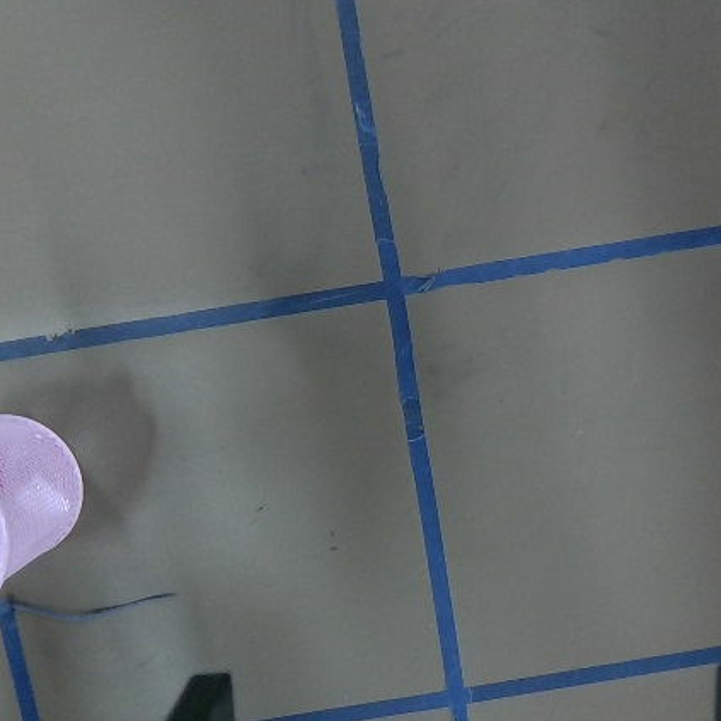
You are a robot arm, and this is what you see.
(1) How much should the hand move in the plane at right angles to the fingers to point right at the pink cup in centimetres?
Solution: left by 20.3cm and up by 0.2cm
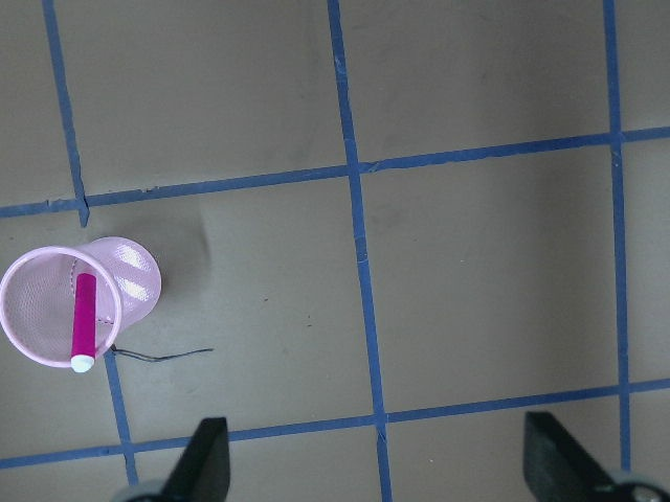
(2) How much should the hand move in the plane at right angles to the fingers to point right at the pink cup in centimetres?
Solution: left by 24.8cm and up by 0.8cm
